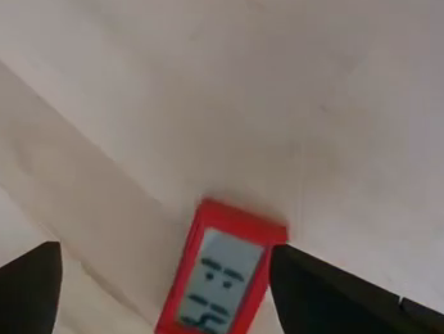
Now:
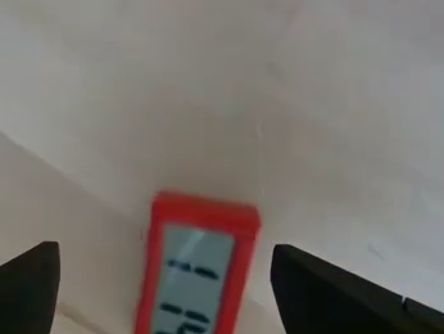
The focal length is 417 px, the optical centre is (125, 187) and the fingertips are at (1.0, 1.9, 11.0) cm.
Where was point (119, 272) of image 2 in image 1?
[157, 260]
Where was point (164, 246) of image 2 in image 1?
[201, 245]
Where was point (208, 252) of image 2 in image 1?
[238, 257]
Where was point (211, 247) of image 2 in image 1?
[241, 253]
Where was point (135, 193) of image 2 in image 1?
[183, 195]
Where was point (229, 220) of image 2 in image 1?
[261, 232]
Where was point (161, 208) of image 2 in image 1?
[203, 213]
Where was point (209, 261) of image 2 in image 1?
[238, 265]
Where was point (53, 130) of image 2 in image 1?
[119, 131]
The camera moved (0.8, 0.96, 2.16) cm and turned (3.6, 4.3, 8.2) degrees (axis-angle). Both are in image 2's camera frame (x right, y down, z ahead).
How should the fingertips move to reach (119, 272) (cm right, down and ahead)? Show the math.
Match in image 1: (157, 260)
Lens distortion: small
With the camera's turn undone = (157, 260) rotated by (-3.6, -4.3, -8.2) degrees = (138, 284)
Parallax in x = 138 − 119 = 19 px
Pixels from centre = 138 − 125 = 13 px
Depth = (focal length × move right − pixels from centre × move ahead) ÷ parallax = (417 × 0.8 − 13 × 2.16) ÷ 19 = (333.6 − 28.08) ÷ 19 = 305.52 ÷ 19 = 16.1 cm
Right of the camera = (x − centre x) × depth ÷ focal length = (119 − 125) × 16.1 ÷ 417 = -0.2 cm
Down from the camera = (y − centre y) × depth ÷ focal length = (272 − 187) × 16.1 ÷ 417 = 3.3 cm
From the fingertips = (right, down, depth) − fingertips = (-0.2, 3.3, 16.1) − (1.0, 1.9, 11.0) = (-1.2, 1.4, 5.1) cm
Would closing now pinch that exact spot? no
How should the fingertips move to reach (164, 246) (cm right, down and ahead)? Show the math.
Match in image 1: (201, 245)
Lens distortion: small
With the camera's turn undone = (201, 245) rotated by (-3.6, -4.3, -8.2) degrees = (179, 262)
Parallax in y = 262 − 246 = 16 px
Pixels from centre = 262 − 187 = 75 px
Depth = (focal length × move down − pixels from centre × move ahead) ÷ parallax = (417 × 0.96 − 75 × 2.16) ÷ 16 = (400.32 − 162) ÷ 16 = 238.32 ÷ 16 = 14.9 cm
Right of the camera = (x − centre x) × depth ÷ focal length = (164 − 125) × 14.9 ÷ 417 = 1.4 cm
Down from the camera = (y − centre y) × depth ÷ focal length = (246 − 187) × 14.9 ÷ 417 = 2.1 cm
From the fingertips = (right, down, depth) − fingertips = (1.4, 2.1, 14.9) − (1.0, 1.9, 11.0) = (0.4, 0.2, 3.9) cm
Would closing now pinch that exact spot? no
